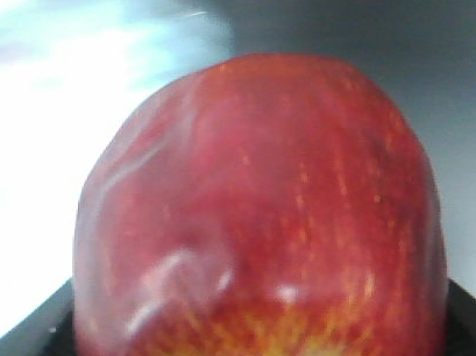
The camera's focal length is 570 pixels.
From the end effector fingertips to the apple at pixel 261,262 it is 42 mm.
